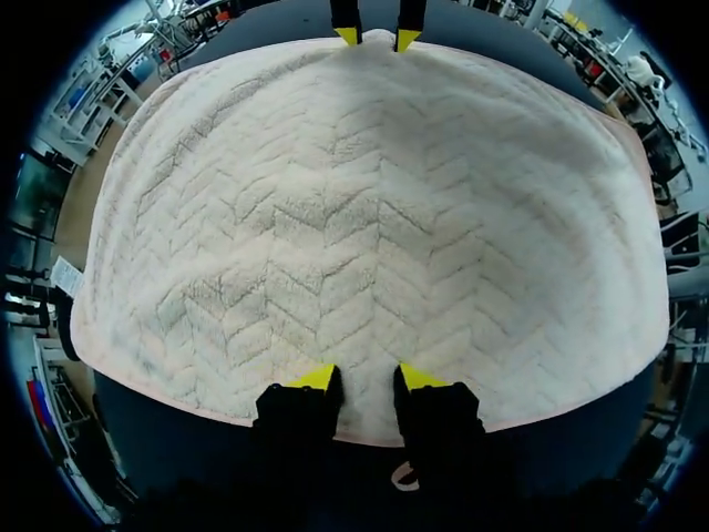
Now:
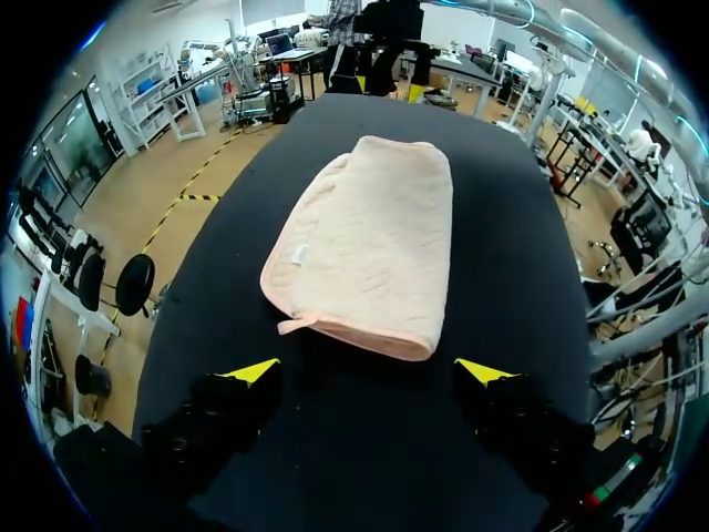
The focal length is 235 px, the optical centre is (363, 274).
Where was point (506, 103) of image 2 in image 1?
[486, 10]
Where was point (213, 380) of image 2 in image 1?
on the gripper
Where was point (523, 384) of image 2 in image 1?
on the gripper
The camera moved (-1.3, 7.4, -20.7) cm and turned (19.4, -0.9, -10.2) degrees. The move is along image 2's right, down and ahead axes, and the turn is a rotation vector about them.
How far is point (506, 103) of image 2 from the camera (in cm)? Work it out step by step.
Match in image 1: (486, 10)
Lens distortion: too large to triangulate
Estimated depth ≈ 270.3 cm
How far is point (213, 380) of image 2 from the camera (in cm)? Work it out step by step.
Match in image 1: it moves with the camera, so can't triangulate
Estimated depth ≈ 6.8 cm
